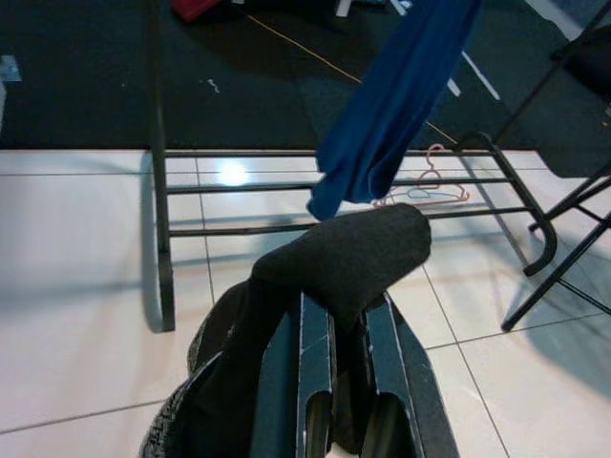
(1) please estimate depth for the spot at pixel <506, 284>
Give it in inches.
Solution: 41.1 inches
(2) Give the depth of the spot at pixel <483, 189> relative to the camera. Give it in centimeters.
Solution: 125.7 centimeters
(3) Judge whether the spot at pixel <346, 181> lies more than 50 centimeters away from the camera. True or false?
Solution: true
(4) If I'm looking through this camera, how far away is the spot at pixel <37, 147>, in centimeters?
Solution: 93.5 centimeters
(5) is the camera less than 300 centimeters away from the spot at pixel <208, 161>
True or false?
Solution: true
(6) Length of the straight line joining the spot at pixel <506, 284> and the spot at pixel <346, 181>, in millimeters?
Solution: 601 millimeters
